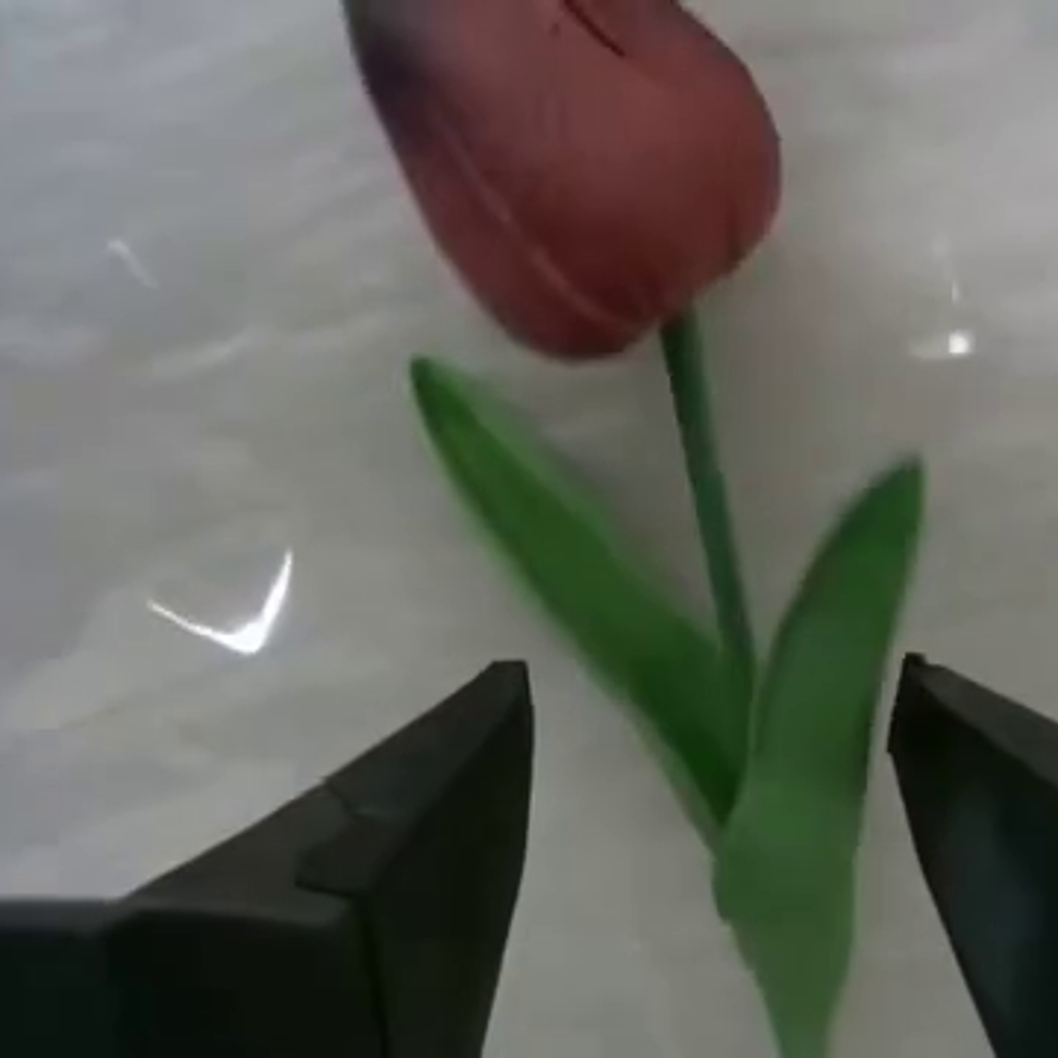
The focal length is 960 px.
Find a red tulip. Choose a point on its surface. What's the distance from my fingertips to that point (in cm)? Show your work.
Where the fingertips would meet: at (720, 704), depth ≈ 11.0 cm
Red tulip: at (562, 148), depth ≈ 8.4 cm
Forward = object depth - fingertip depth = 8.4 - 11.0 = -2.6 cm
Right of the fingertips ≈ -1.6 cm
Down from the fingertips ≈ -5.3 cm
Total distance = √(forward² + right² + down²) = √((-2.6)² + (-1.6)² + (-5.3)²) = 6.1 cm
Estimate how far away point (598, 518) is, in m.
0.131
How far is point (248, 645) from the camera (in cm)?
14.4
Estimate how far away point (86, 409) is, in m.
0.136
